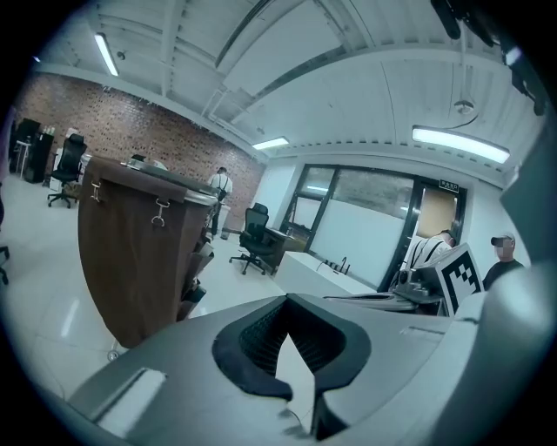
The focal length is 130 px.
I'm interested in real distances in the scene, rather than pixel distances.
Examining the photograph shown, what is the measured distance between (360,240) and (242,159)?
12.218 feet

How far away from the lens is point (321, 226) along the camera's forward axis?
273.2 centimetres

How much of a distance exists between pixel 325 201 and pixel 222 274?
7.963ft

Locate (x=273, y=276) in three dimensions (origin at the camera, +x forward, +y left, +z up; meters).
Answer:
(2.239, 0.126, -0.933)

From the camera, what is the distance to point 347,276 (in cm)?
200.8

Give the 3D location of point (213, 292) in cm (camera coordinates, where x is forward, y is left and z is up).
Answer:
(128.1, 75.1, -76.3)

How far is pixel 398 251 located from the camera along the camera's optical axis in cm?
168.3

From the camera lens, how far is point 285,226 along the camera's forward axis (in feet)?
10.93

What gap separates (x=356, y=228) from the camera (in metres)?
2.25

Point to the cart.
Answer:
(130, 253)

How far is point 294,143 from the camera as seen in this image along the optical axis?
3030mm

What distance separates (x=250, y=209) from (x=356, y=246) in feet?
6.67

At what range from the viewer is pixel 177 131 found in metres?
2.36

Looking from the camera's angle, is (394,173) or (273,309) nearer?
(273,309)

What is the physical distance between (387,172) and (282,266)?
8.628 feet

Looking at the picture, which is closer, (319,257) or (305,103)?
(305,103)

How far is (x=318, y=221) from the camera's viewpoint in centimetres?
278.2

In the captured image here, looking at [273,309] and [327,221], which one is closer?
[273,309]
